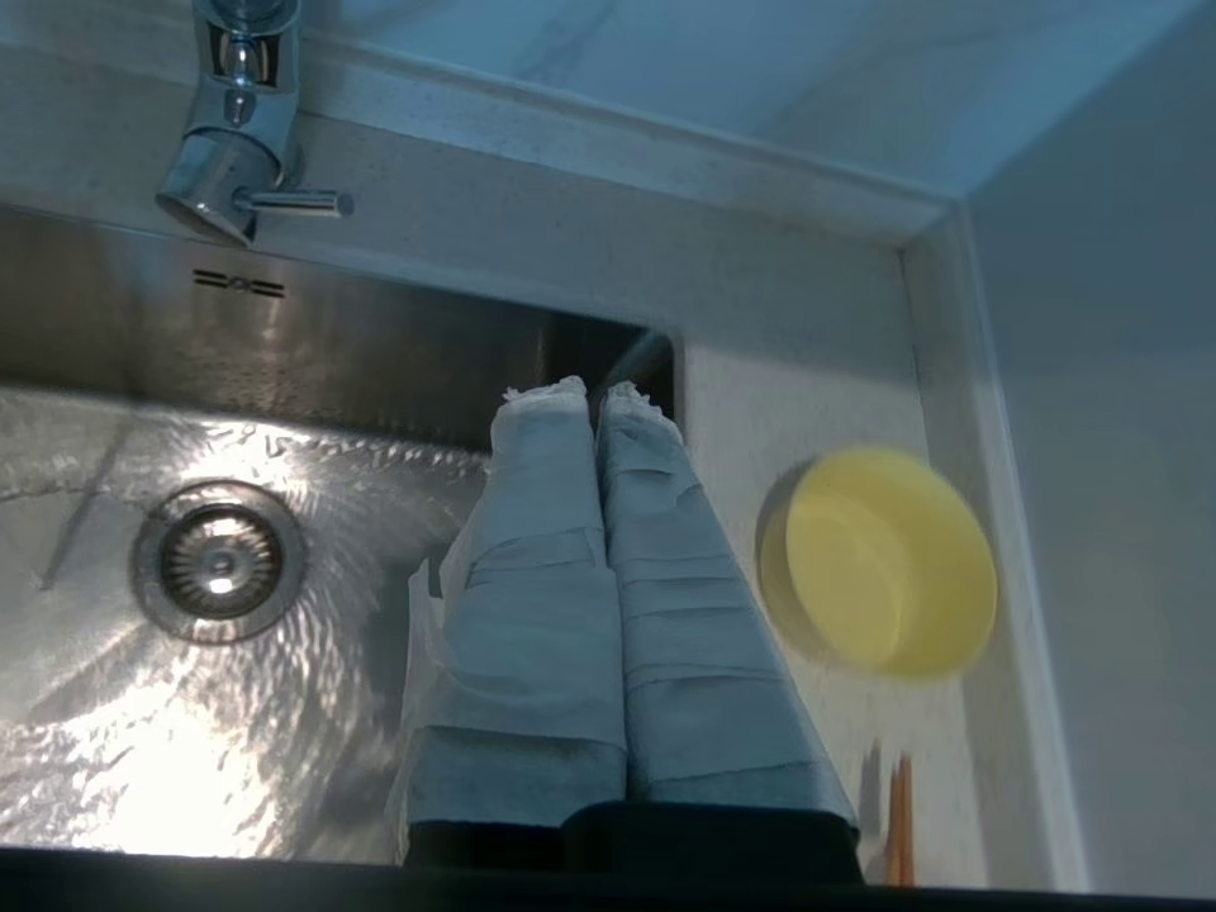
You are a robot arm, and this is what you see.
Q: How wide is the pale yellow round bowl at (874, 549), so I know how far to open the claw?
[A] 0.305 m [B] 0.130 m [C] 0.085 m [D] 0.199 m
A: [B]
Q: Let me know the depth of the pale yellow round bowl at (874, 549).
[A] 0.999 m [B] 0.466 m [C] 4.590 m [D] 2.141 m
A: [B]
